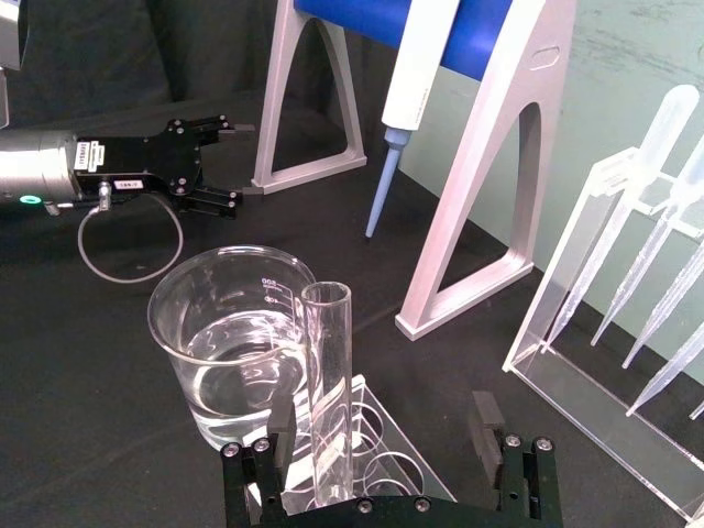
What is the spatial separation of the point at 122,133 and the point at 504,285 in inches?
23.85

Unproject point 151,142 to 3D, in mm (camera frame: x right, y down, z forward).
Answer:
(-174, -107, 375)

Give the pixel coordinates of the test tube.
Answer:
(328, 385)

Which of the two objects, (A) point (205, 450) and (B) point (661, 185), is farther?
(A) point (205, 450)

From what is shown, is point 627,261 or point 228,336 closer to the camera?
point 228,336

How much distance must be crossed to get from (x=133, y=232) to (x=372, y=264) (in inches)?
10.48

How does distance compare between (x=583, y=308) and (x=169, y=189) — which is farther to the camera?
(x=583, y=308)

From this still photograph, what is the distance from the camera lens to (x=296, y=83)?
2.792 feet

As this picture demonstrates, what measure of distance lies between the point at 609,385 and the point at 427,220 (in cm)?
26.3

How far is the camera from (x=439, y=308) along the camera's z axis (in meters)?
0.395

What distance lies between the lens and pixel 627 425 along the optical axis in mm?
322

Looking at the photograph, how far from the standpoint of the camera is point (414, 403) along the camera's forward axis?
1.107 feet

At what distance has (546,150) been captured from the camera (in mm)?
335

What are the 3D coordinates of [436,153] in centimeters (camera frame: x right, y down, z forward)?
(19.7, -25.8, 100.0)

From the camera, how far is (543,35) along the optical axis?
0.839 ft

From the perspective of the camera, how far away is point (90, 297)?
404mm

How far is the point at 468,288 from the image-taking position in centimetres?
41.8

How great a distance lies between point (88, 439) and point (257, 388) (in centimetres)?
15.4
